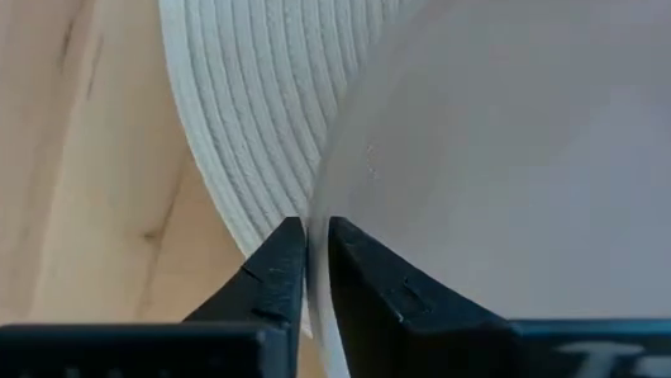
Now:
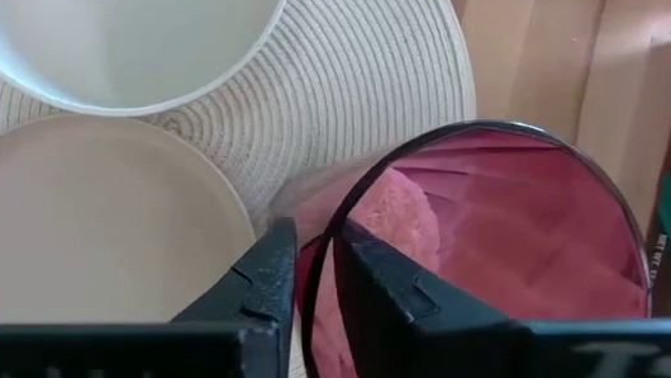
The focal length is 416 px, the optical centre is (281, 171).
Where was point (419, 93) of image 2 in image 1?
out of view
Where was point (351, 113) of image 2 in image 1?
out of view
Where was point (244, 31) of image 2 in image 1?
out of view
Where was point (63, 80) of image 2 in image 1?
out of view
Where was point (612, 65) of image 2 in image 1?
out of view
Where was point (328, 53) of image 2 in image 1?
out of view
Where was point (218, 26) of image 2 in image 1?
out of view
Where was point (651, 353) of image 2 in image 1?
on the gripper
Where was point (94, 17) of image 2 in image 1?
out of view
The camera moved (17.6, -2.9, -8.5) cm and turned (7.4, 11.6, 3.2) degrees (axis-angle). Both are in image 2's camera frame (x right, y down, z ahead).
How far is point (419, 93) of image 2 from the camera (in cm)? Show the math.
Same point in image 1: out of view, so can't triangulate
Estimated depth: about 25.9 cm
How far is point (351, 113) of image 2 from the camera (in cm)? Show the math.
Same point in image 1: out of view, so can't triangulate
Estimated depth: about 25.5 cm
